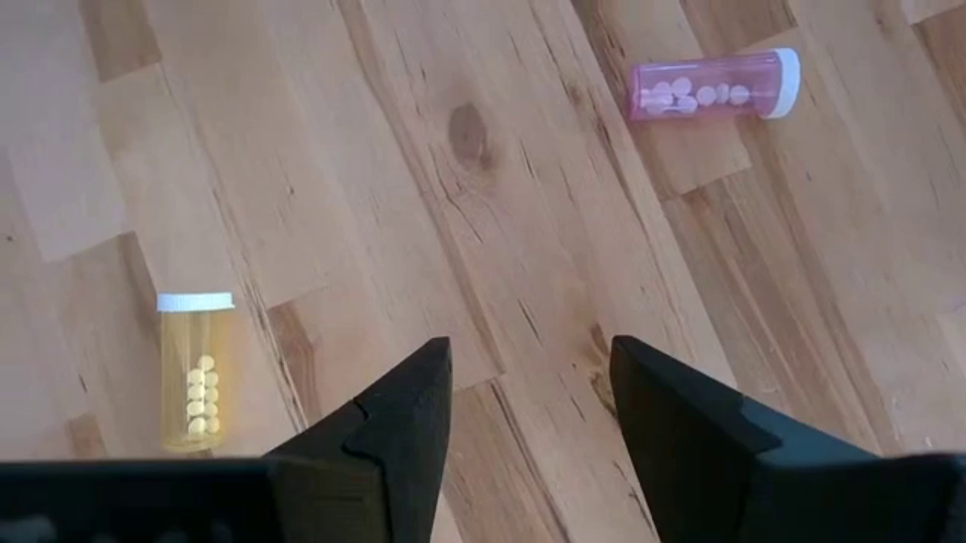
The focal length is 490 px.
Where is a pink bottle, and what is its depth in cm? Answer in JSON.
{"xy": [732, 85], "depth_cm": 20.8}
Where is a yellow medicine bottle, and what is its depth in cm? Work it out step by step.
Position in the image: (196, 314)
Endpoints: (162, 372), (224, 372)
Size in the image = 224 - 162 = 62 px
Actual size: about 2.6 cm
Depth = focal length * actual size / size in the image = 490 * 2.6 / 62 = 20.5 cm
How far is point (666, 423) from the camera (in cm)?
8.0
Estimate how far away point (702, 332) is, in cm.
20.7
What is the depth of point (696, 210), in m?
0.21
